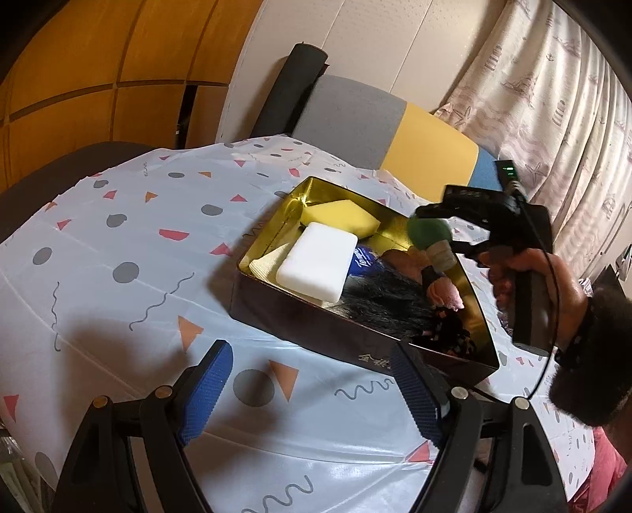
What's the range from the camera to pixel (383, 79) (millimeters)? 856
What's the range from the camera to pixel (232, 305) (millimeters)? 192
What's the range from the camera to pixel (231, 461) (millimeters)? 114
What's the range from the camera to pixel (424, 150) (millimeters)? 815
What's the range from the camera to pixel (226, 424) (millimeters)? 133
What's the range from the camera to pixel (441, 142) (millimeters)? 791
